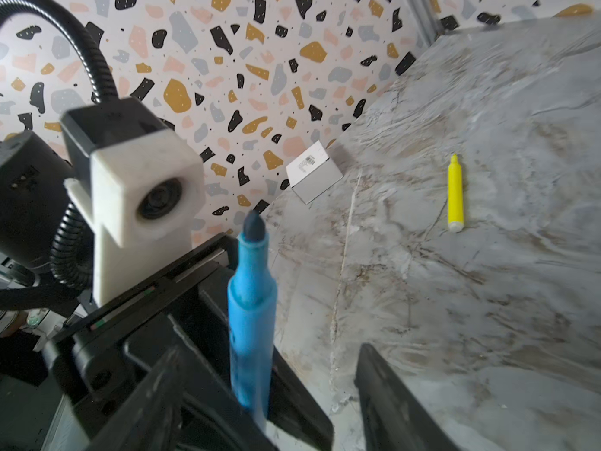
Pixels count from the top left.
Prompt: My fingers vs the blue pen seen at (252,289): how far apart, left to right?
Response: Lining my fingers up with the blue pen seen at (252,289) takes a sideways move of 0.6 centimeters to the left.

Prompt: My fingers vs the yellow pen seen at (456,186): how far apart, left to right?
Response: Lining my fingers up with the yellow pen seen at (456,186) takes a sideways move of 23.0 centimeters to the right.

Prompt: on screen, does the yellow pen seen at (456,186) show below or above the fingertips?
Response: In the frame, the yellow pen seen at (456,186) is above the fingertips.

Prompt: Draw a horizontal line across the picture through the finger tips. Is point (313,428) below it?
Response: Yes.

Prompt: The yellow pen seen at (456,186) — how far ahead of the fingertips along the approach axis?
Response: Looking down the gripper's axis, the fingertips are behind the yellow pen seen at (456,186) by 26.9 centimeters.

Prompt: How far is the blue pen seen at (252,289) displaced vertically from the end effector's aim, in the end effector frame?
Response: Seen from the wrist camera, the blue pen seen at (252,289) sits off the gripper axis vertically, at 2.9 centimeters up.

